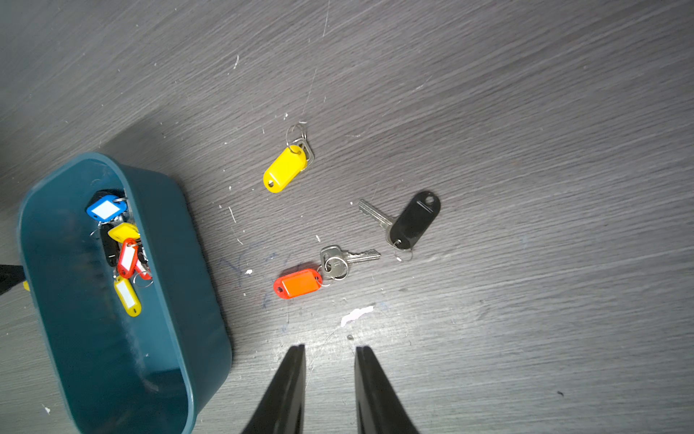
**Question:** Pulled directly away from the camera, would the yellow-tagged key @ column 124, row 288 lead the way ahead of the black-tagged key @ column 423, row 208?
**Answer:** yes

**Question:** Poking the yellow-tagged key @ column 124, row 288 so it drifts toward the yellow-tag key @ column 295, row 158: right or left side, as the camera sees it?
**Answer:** left

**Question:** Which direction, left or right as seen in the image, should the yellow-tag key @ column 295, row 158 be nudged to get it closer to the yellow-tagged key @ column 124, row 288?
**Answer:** left

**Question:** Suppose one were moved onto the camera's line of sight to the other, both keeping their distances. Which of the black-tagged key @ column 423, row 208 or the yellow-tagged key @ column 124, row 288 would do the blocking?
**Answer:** the black-tagged key

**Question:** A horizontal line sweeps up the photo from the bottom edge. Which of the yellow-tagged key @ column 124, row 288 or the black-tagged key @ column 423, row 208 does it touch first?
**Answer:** the yellow-tagged key

